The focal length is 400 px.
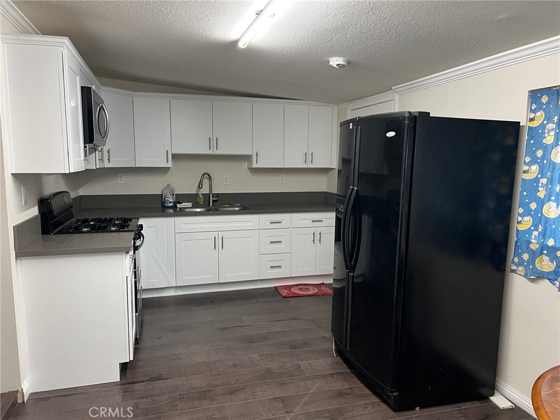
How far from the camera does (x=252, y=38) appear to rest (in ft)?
7.98

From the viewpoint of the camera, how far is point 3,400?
2199mm

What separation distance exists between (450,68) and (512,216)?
3.70 feet

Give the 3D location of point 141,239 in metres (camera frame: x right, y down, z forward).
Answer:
(-1.14, 0.24, 3.33)

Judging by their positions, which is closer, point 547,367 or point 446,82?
point 547,367

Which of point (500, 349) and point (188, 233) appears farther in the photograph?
point (188, 233)

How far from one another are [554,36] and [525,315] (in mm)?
1548

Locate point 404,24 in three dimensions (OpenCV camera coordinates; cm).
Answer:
(66, -97, 212)

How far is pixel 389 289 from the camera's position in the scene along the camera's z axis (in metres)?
2.29

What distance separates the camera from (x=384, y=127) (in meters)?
2.27

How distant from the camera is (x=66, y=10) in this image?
225cm

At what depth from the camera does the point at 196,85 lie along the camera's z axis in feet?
14.1

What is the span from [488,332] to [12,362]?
109 inches

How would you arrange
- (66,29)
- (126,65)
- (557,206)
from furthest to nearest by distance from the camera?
(126,65), (66,29), (557,206)

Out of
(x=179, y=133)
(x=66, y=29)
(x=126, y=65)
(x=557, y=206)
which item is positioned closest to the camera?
(x=557, y=206)

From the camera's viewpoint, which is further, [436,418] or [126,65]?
[126,65]

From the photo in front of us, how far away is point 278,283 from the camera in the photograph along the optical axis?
4566mm

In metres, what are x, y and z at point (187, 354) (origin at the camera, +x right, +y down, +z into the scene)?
(-0.67, 1.04, 2.92)

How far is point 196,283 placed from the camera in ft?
13.8

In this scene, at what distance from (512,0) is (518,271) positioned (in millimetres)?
1481

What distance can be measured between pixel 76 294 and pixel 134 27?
5.49 feet

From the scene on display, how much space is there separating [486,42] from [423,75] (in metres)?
0.87

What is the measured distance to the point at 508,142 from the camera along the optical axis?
2.30 metres
